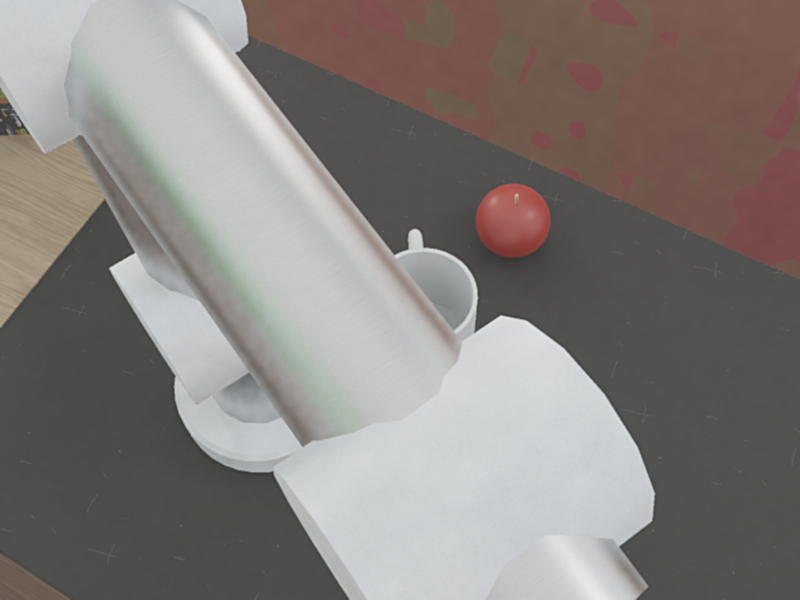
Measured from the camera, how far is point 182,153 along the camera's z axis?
408 millimetres

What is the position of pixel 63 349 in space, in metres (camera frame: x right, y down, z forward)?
(-0.288, 0.042, 0.828)

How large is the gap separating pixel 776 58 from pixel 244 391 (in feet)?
2.37

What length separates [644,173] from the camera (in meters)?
1.34

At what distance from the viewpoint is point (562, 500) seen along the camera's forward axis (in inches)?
13.95

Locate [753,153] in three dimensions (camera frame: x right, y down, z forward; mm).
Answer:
(438, -182, 1198)

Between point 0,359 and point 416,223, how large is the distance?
1.246 ft

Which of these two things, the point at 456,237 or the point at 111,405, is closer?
the point at 111,405

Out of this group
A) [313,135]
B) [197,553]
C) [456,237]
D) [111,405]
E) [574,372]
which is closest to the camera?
[574,372]

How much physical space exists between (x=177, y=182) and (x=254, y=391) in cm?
31.2

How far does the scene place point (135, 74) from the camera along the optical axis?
419 mm

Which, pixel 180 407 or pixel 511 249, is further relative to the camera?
pixel 511 249

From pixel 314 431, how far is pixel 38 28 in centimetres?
21.5

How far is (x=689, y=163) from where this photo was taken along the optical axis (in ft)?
4.18

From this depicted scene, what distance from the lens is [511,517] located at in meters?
0.35

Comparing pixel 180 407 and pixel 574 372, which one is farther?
pixel 180 407

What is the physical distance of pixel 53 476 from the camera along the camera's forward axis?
77.5 cm

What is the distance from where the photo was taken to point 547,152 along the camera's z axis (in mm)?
1415

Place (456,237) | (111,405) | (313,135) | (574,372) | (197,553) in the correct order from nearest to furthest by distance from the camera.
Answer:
1. (574,372)
2. (197,553)
3. (111,405)
4. (456,237)
5. (313,135)

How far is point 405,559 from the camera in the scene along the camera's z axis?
13.34 inches

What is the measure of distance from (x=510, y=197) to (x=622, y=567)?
49.1cm

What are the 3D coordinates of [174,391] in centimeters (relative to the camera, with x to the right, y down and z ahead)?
(-18.8, 7.6, 80.7)

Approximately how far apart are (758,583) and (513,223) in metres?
0.34
